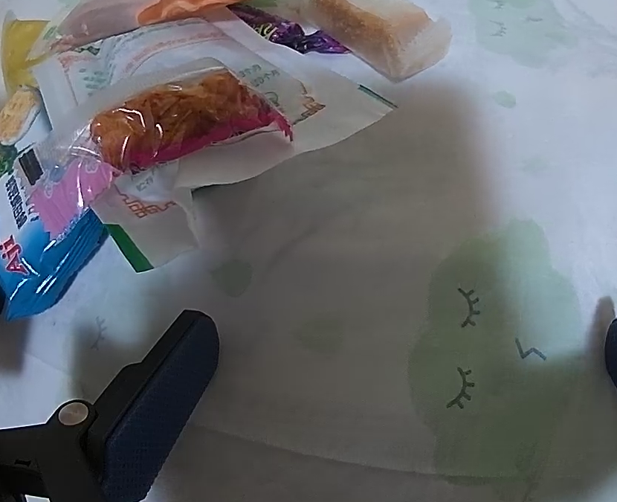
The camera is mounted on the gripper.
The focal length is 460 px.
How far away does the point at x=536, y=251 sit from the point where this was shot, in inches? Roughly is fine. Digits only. 5
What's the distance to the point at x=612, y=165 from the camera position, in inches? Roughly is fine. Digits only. 5
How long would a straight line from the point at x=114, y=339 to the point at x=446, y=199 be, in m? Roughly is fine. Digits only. 0.11
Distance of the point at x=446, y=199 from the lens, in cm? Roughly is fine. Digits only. 13
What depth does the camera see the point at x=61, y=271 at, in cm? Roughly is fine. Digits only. 13
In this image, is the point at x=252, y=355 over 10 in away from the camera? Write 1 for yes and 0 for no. 0
